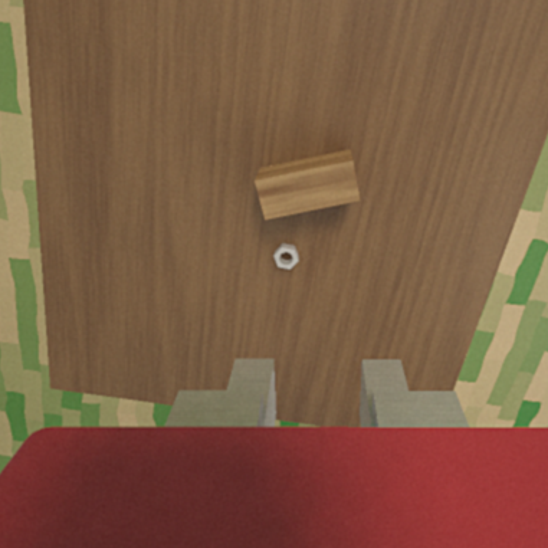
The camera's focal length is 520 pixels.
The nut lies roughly 24.4 cm from the fingertips.
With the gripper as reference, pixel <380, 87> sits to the right.
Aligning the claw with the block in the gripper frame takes 0.8 cm to the left and 1.5 cm up.
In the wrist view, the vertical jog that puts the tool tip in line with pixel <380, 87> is 7.2 cm up.
